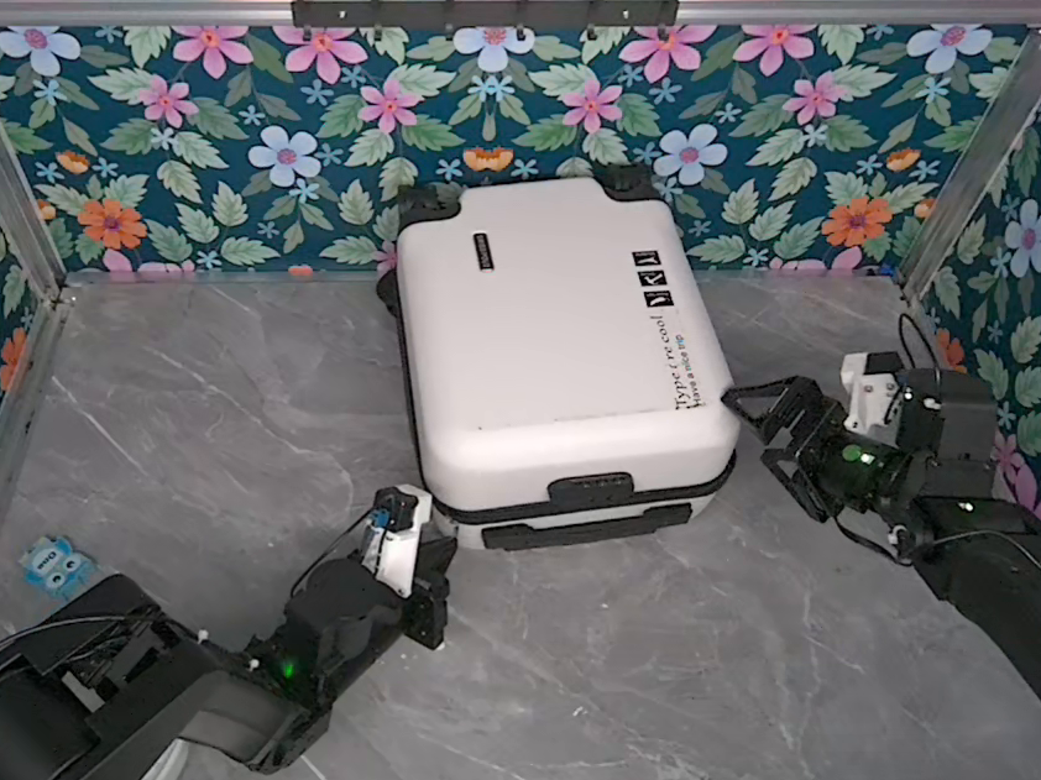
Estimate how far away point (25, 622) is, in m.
0.918
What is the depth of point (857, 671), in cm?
89.0
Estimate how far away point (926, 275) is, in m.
1.224
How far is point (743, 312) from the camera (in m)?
1.189
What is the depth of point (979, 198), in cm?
112.2
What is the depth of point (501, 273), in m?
0.936
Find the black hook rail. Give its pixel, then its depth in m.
(527, 9), 0.924 m
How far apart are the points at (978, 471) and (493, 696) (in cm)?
47.0
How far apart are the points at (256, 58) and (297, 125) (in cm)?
9.6
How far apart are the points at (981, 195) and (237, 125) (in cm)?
91.3
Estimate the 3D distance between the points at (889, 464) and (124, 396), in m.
0.837
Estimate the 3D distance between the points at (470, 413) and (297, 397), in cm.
33.3
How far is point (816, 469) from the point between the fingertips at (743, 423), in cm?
10.6
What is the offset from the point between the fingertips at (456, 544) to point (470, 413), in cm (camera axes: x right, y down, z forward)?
1.1, -13.1, -4.8
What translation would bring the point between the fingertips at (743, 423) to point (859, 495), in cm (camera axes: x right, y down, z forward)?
5.2, 5.0, -12.7
